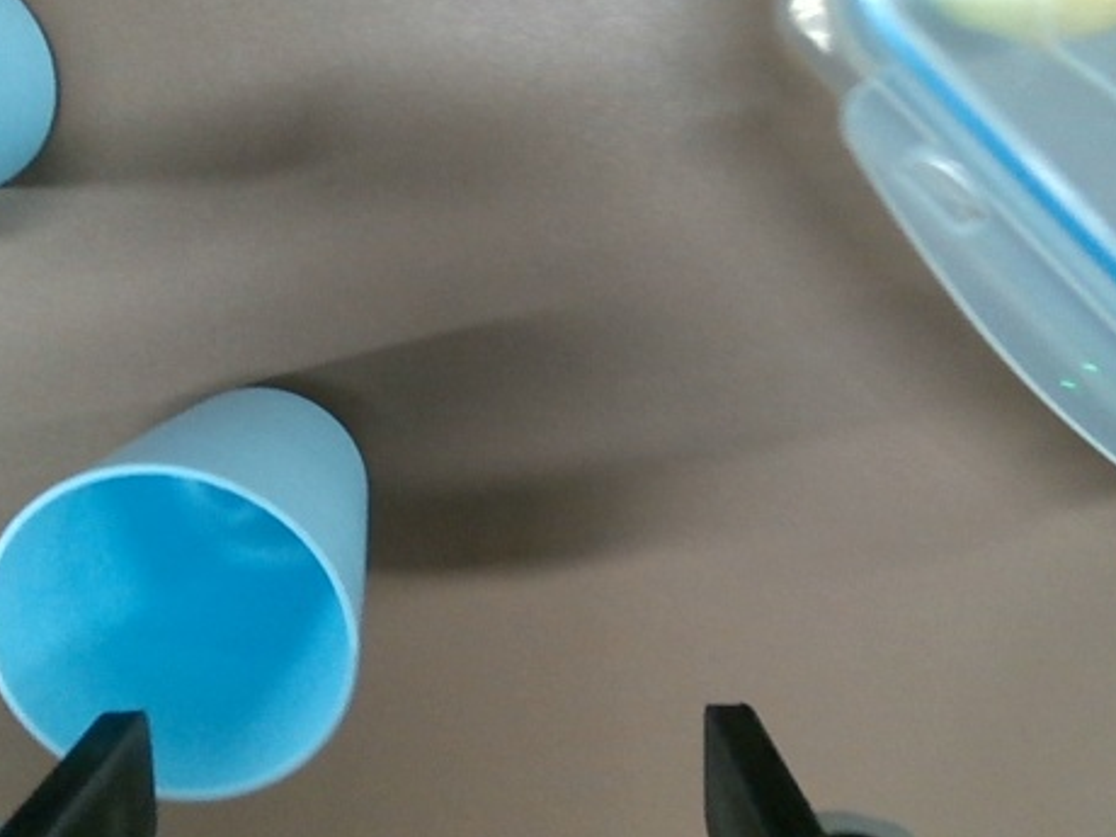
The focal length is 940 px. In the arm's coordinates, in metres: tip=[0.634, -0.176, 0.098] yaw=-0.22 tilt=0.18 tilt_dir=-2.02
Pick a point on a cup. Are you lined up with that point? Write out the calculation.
Cup: pixel (178, 585)
Where the gripper would land: (466, 481)
Gap right in the picture ~ -0.077 m
Gap up in the picture ~ -0.021 m
Picture right, in the arm's axes = (cos(yaw), sin(yaw)) = (cos(-0.22), sin(-0.22)) = (0.976, -0.218)
Picture up, in the arm's axes = (-sin(yaw), cos(yaw)) = (0.218, 0.976)
Move = gap right * picture right + gap up * picture up = -0.077 * (0.976, -0.218) + (-0.021) * (0.218, 0.976) = (-0.080, -0.004) m
Goal = tip + move = (0.634, -0.176) + (-0.080, -0.004) = (0.554, -0.180) m
Length of the move = sqrt((-0.080)**2 + (-0.004)**2) = 0.080 m
Lined up (within 0.02 m)? 0.080 >= 0.02, so no
